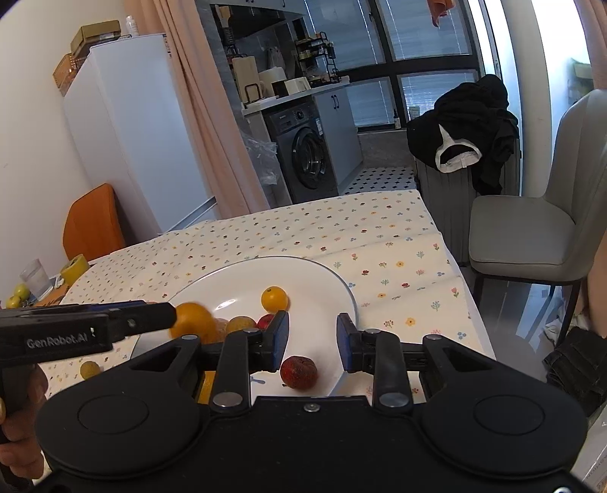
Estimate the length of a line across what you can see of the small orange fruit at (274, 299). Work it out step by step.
True size ≈ 2.4 cm
Opposite edges: (262, 304), (287, 295)
Apparent size = √((287 - 262)² + (304 - 295)²) = 27 px
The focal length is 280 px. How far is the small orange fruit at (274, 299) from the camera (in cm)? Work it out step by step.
Distance from the camera = focal length · true size / apparent size = 280 · 2.4 / 27 = 24.9 cm
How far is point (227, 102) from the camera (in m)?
1.131
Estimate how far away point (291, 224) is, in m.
0.424
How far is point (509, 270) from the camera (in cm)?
64.2
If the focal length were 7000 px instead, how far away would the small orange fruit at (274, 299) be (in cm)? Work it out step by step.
Distance from the camera = focal length · true size / apparent size = 7000 · 2.4 / 27 = 622.2 cm
